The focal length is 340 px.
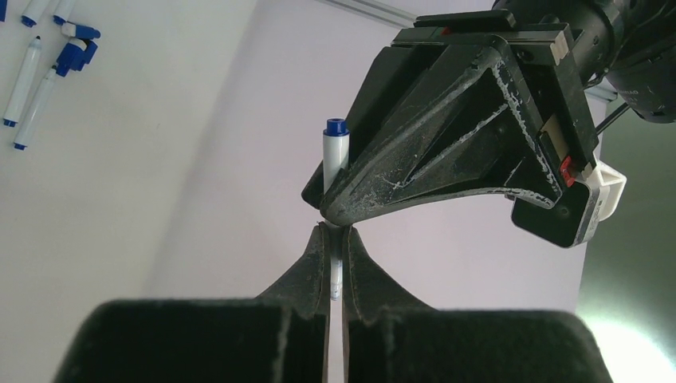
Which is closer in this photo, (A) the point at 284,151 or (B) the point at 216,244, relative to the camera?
(B) the point at 216,244

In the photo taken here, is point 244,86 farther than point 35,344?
Yes

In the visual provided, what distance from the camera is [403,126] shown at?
0.416ft

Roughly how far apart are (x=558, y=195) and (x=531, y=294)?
0.761 meters

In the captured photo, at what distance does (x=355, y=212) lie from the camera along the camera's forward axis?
136 mm

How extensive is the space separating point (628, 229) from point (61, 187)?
189.3 centimetres

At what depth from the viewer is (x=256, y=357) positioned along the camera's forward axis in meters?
0.031

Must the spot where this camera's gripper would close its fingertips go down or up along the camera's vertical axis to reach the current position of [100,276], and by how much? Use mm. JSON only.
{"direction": "down", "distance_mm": 115}

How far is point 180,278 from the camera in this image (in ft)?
2.361

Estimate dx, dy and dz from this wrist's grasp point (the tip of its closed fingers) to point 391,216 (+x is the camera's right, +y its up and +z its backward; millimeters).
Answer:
(119, -40, -643)

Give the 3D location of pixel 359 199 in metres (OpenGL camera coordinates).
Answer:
(0.007, -0.003, -0.134)

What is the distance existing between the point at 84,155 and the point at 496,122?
46.4 centimetres

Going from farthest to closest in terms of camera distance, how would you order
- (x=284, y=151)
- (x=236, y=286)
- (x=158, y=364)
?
(x=284, y=151), (x=236, y=286), (x=158, y=364)

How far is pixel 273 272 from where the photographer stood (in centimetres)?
74.5

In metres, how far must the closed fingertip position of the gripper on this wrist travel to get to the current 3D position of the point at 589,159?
0.122

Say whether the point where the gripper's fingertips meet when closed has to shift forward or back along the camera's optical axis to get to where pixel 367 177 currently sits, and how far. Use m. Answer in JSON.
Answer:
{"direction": "back", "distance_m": 0.019}

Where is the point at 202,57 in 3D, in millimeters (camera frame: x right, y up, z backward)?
(-257, 251, -636)

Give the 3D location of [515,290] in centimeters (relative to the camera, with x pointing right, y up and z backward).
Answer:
(40.9, -23.2, -80.1)

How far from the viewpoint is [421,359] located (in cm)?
3.1

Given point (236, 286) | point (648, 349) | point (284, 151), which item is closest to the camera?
point (236, 286)

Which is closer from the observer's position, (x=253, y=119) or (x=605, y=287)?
(x=253, y=119)

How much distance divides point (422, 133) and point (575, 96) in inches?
2.52

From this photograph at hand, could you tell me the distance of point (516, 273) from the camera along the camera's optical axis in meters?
0.808

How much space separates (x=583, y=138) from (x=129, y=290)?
74.7 cm

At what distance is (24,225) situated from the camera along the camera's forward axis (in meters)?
0.359

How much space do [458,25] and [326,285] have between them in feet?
0.376

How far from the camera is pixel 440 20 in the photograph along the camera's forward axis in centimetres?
14.2
